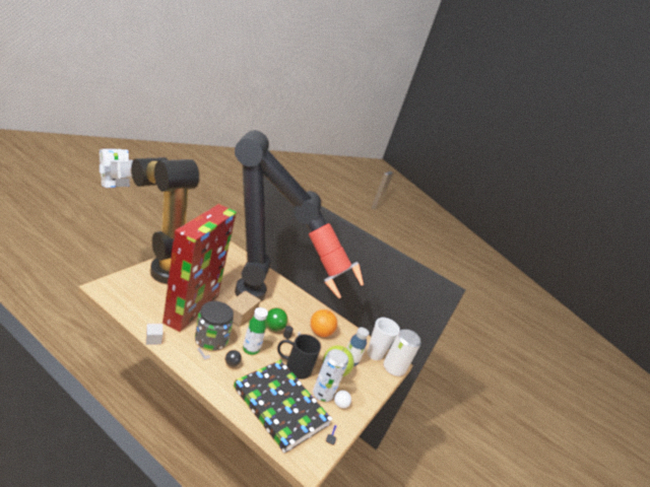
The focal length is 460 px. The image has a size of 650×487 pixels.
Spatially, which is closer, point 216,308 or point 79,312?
point 216,308

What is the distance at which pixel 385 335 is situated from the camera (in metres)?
1.250

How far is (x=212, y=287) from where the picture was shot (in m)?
1.272

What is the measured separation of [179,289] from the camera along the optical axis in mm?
1124

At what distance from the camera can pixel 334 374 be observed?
1.078 meters

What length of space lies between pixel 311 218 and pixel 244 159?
0.269m

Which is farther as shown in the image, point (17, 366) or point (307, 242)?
point (307, 242)

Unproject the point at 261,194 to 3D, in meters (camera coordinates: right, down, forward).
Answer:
(-0.168, -0.130, 1.215)

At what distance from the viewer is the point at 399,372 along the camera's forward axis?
126.8 cm

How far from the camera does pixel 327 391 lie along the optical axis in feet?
3.631

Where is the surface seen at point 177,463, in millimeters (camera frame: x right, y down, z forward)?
(-489, 728, 1521)

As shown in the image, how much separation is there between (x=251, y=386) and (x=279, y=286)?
44.0 centimetres

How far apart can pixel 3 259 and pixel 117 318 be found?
4.255 ft

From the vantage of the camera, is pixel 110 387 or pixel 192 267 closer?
pixel 192 267

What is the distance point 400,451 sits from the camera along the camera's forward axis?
1809mm

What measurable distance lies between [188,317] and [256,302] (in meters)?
0.192

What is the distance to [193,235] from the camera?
1054 millimetres
